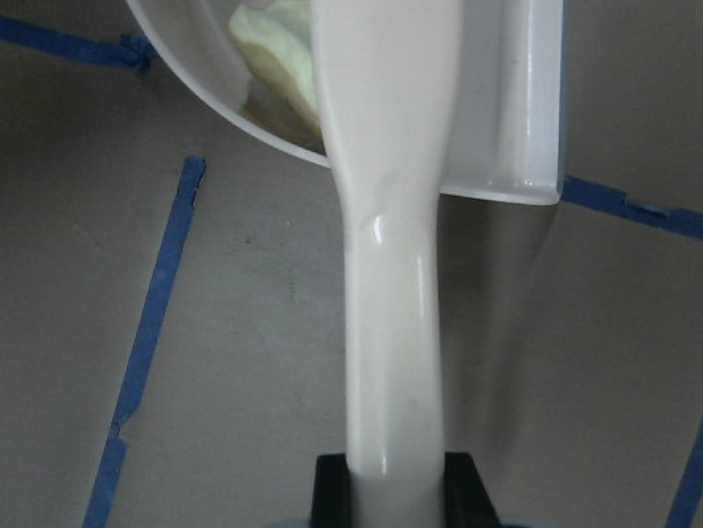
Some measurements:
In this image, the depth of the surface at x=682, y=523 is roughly 0.265 metres.
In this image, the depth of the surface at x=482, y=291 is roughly 0.267 metres.
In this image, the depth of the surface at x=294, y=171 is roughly 0.270 metres.
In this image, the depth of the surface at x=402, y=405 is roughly 0.145 metres.
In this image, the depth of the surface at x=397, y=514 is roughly 0.142 metres.
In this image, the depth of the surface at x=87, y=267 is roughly 0.278 metres.
